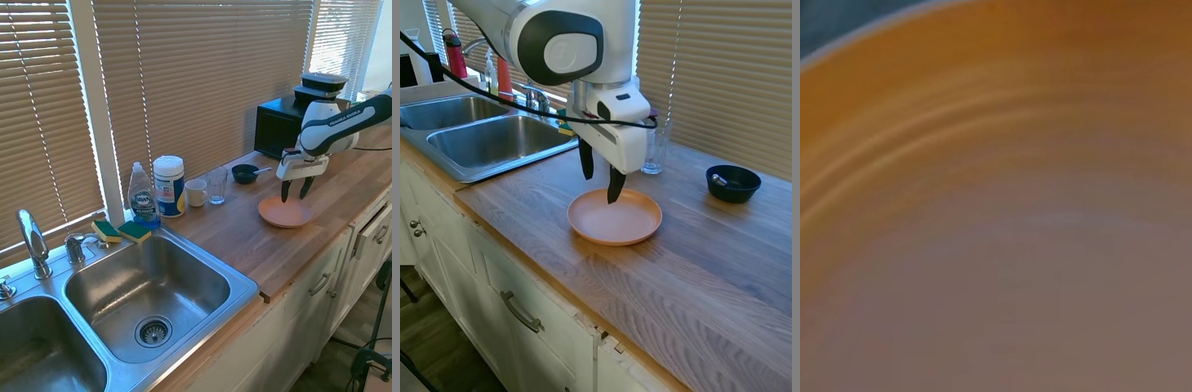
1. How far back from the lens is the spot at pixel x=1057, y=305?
23.8cm
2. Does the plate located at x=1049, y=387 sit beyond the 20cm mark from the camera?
yep
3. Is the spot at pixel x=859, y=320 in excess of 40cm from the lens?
nope
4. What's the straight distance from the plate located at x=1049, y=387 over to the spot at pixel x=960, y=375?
1.8cm
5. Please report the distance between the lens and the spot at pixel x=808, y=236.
23.8cm
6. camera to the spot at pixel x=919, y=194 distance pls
24.0cm
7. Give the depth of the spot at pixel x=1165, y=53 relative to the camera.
23.4cm
